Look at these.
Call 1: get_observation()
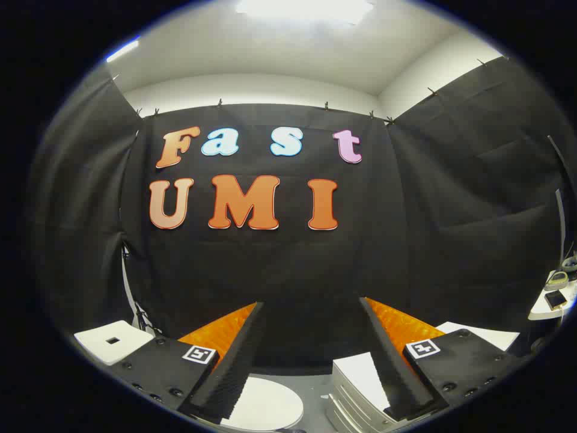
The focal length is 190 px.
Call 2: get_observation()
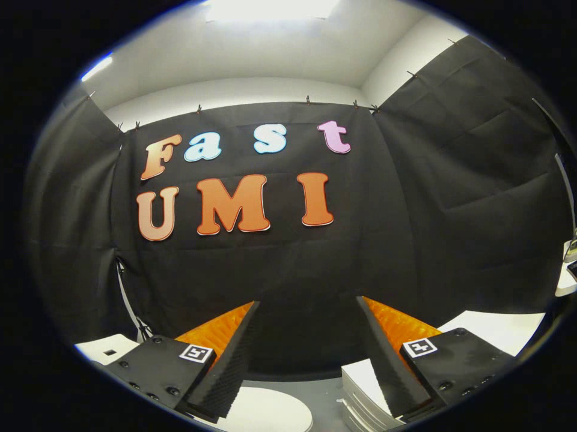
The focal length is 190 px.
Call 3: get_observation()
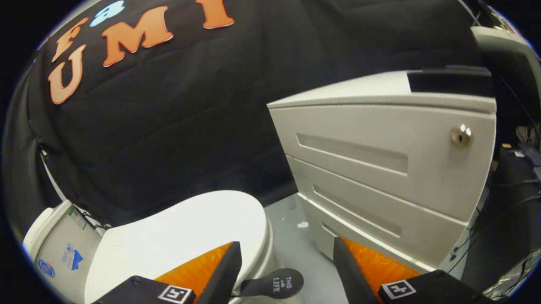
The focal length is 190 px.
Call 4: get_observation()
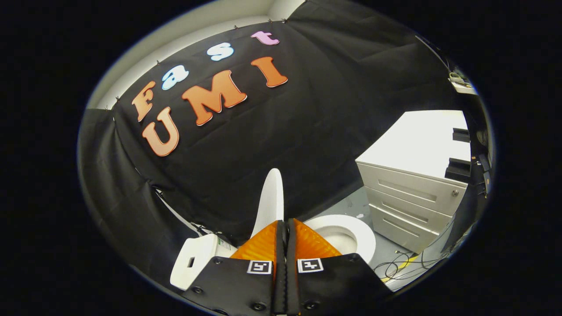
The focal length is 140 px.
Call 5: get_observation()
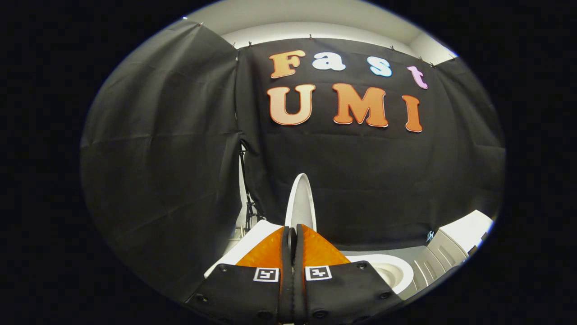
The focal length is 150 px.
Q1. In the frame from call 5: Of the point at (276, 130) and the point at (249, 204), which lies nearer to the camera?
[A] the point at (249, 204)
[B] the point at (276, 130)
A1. [B] the point at (276, 130)

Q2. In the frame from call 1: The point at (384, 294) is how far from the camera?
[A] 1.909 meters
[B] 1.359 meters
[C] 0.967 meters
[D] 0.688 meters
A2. [C] 0.967 meters

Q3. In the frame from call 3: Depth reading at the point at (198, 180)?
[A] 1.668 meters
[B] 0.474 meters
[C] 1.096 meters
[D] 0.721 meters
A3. [C] 1.096 meters

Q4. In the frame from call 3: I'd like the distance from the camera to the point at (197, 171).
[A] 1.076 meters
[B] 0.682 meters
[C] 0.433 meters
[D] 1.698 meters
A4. [A] 1.076 meters

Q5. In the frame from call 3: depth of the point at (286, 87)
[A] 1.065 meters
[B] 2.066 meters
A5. [A] 1.065 meters

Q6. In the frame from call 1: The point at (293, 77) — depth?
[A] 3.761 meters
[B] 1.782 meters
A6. [B] 1.782 meters

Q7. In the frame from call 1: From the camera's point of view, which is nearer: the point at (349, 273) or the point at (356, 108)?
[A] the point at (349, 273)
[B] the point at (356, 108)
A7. [A] the point at (349, 273)

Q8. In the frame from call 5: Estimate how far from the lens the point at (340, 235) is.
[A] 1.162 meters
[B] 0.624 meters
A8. [A] 1.162 meters

